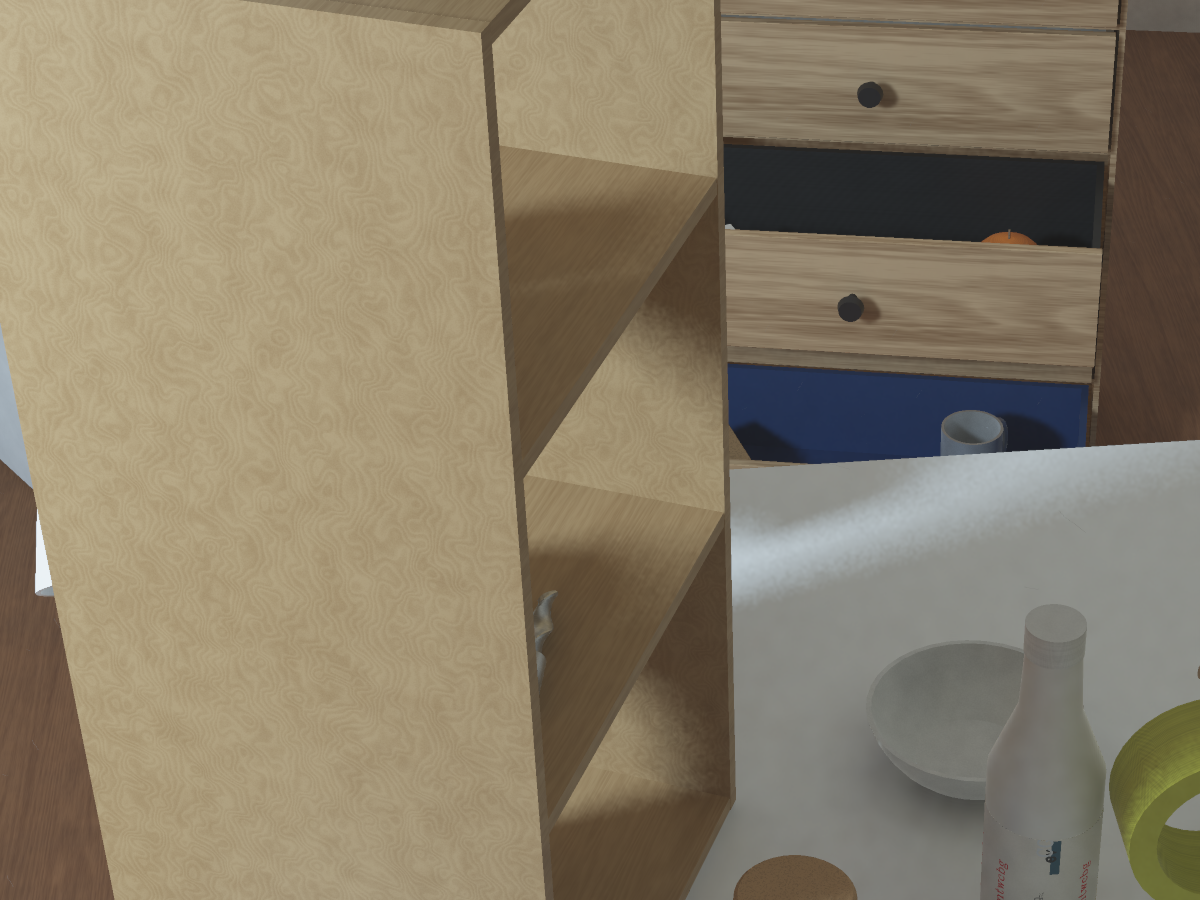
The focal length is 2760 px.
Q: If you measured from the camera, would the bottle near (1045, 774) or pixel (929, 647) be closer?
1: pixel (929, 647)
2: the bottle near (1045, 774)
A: 2: the bottle near (1045, 774)
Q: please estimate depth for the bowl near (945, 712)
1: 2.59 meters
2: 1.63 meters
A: 2: 1.63 meters
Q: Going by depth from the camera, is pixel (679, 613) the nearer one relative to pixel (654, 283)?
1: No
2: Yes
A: 1: No
